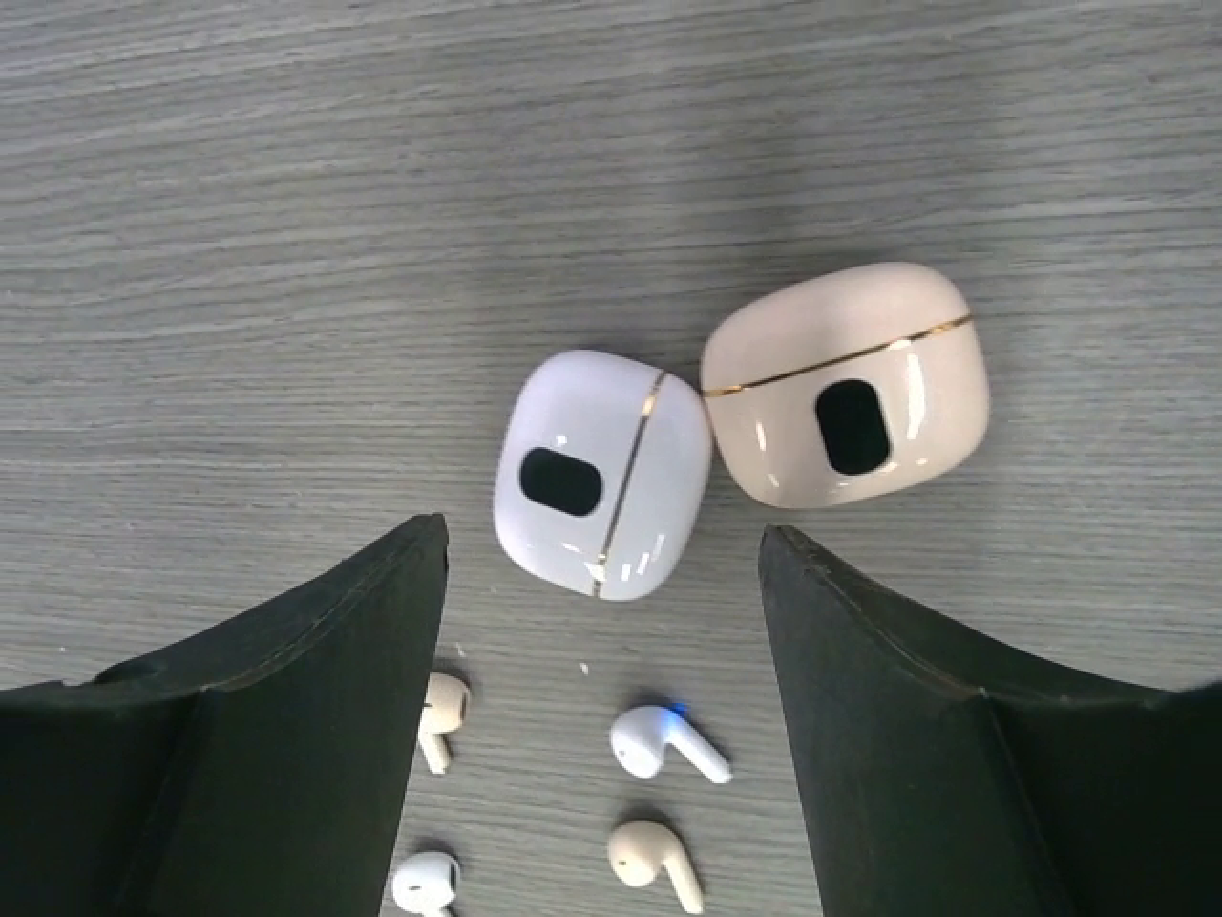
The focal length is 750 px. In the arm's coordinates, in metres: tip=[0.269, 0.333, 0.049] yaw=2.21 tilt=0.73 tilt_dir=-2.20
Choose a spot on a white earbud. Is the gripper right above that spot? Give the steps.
White earbud: at (642, 730)
Spot straight below the gripper: (611, 536)
Gap right in the image ~ 0.004 m
Gap up in the image ~ -0.055 m
Image right, in the arm's axes = (cos(yaw), sin(yaw)) = (cos(2.21), sin(2.21)) = (-0.597, 0.803)
Image up, in the arm's axes = (-sin(yaw), cos(yaw)) = (-0.803, -0.597)
Move = gap right * image right + gap up * image up = 0.004 * (-0.597, 0.803) + (-0.055) * (-0.803, -0.597) = (0.042, 0.036) m
Target = tip + move = (0.269, 0.333) + (0.042, 0.036) = (0.311, 0.369) m
Length of the move = sqrt(0.042**2 + 0.036**2) = 0.055 m
Lined up (within 0.02 m)? 0.055 >= 0.02, so no
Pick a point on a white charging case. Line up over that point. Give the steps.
White charging case: at (608, 440)
Spot straight below the gripper: (611, 536)
Gap right in the image ~ 0.000 m
Gap up in the image ~ 0.020 m
Image right, in the arm's axes = (cos(yaw), sin(yaw)) = (cos(2.21), sin(2.21)) = (-0.597, 0.803)
Image up, in the arm's axes = (-sin(yaw), cos(yaw)) = (-0.803, -0.597)
Move = gap right * image right + gap up * image up = 0.000 * (-0.597, 0.803) + 0.020 * (-0.803, -0.597) = (-0.016, -0.012) m
Target = tip + move = (0.269, 0.333) + (-0.016, -0.012) = (0.253, 0.321) m
Length of the move = sqrt((-0.016)**2 + (-0.012)**2) = 0.02000 m
Lined up before the move (within 0.02 m)? 0.02000 >= 0.02, so no
